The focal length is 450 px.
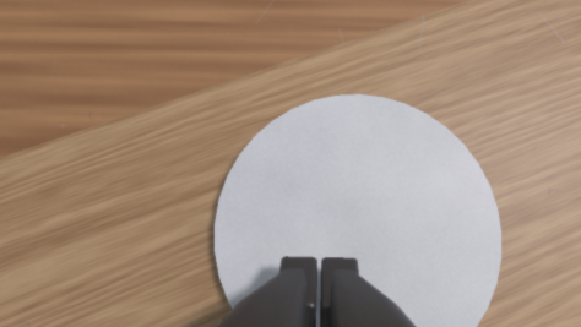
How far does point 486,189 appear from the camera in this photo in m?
0.146

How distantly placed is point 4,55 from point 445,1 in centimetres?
16.0

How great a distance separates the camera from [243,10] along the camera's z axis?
167 mm

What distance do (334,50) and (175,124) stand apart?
0.202ft

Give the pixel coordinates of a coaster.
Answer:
[365, 210]

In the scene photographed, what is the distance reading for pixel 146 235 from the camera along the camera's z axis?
149 millimetres

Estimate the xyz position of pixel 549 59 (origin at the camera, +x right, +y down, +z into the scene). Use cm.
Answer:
(9.6, -3.9, 16.0)

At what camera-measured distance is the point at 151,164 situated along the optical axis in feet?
0.506

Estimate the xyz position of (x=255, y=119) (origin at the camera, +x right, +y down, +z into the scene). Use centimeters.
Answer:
(-1.2, -1.5, 15.7)

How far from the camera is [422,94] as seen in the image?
0.158 meters

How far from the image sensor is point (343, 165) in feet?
0.488

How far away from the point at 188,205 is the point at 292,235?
3.6cm

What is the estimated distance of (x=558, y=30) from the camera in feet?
0.535

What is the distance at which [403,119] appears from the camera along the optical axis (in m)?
0.152
